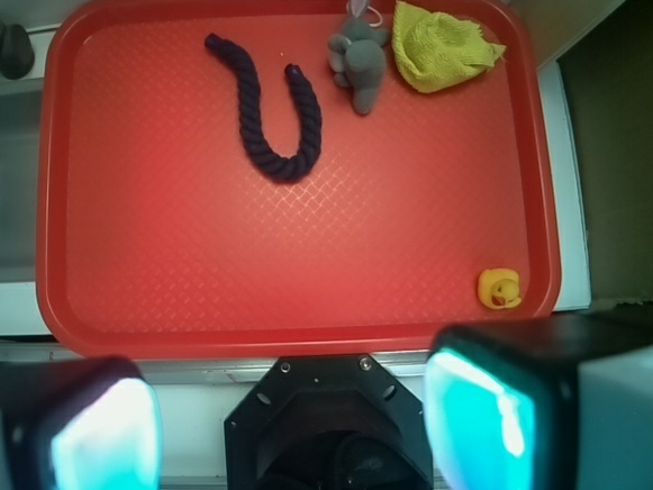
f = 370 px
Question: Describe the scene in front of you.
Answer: You are looking down at a red tray that holds a dark piece of rope bent into a U shape, a small grey plush toy, a crumpled yellow cloth and a little rubber duck. The rope, plush toy and cloth are towards the top of the tray, while the duck sits near the lower right corner. Parts of your gripper are visible along the bottom of the view.

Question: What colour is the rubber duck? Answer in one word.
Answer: Yellow

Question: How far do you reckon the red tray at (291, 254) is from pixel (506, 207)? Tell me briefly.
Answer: It comes to 7.6 in.

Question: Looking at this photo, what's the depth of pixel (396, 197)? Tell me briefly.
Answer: That's 12.8 in.

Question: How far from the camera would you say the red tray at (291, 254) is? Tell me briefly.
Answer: Somewhere near 12.3 in.

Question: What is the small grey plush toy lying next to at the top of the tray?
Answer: It is lying next to a crumpled cloth.

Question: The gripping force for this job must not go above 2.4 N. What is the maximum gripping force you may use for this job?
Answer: 2.4 N

